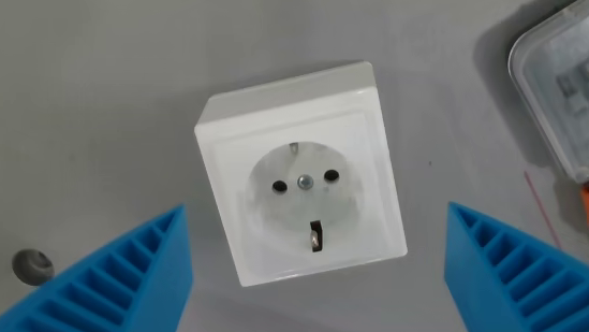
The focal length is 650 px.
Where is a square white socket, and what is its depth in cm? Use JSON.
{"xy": [308, 126], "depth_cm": 21.0}
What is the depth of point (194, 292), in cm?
28.9
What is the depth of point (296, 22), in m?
0.24
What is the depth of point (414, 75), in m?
0.25
